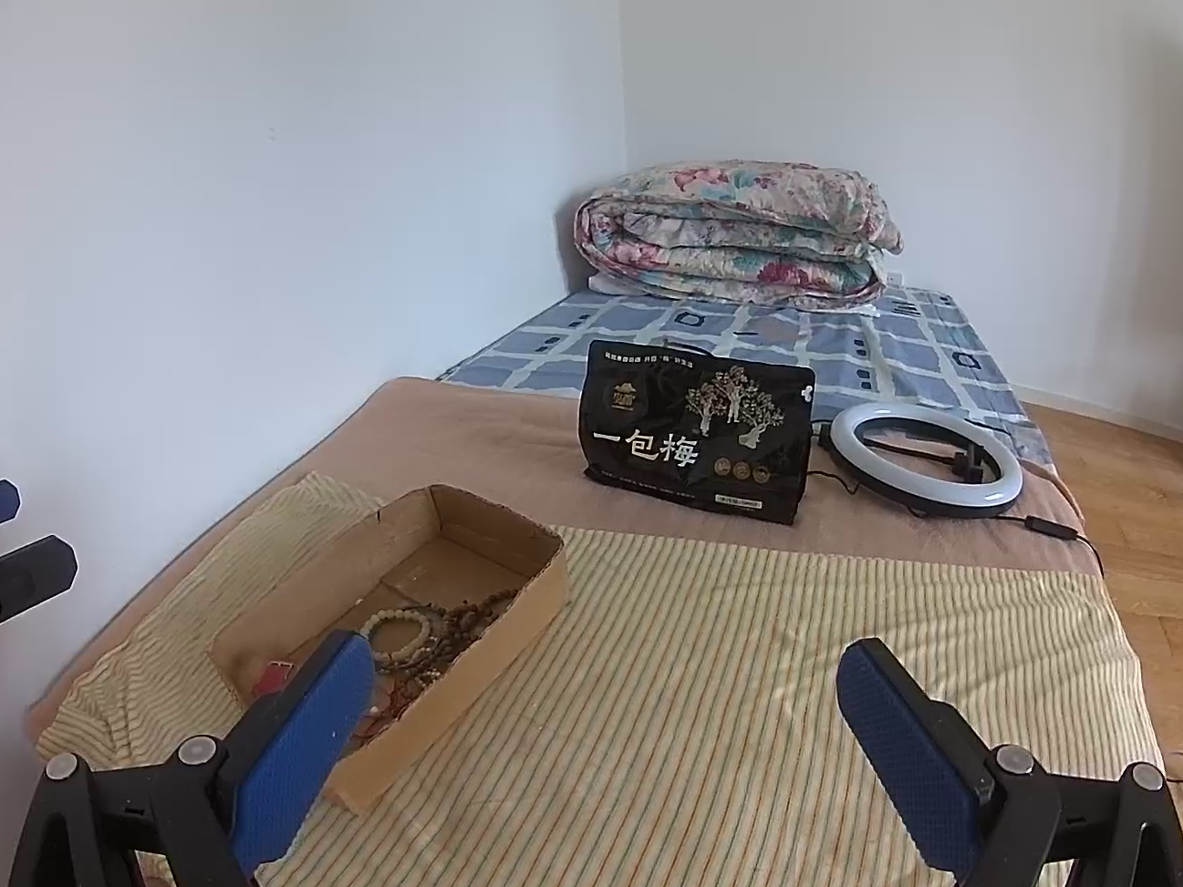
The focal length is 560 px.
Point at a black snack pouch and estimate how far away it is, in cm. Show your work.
Location: (674, 424)
Endpoints: (684, 503), (706, 355)
Apparent size = sqrt((706 - 684)^2 + (503 - 355)^2) = 150 px
True size: about 14.9 cm
Depth = focal length * true size / apparent size = 560 * 14.9 / 150 = 55.6 cm
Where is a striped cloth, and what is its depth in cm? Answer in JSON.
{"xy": [653, 823], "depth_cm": 28.8}
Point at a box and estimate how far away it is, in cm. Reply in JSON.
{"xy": [446, 547], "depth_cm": 50.9}
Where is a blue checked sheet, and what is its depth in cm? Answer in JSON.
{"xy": [917, 349], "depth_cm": 98.3}
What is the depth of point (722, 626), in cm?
42.0
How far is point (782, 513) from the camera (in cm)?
51.9
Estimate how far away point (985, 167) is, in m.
1.153
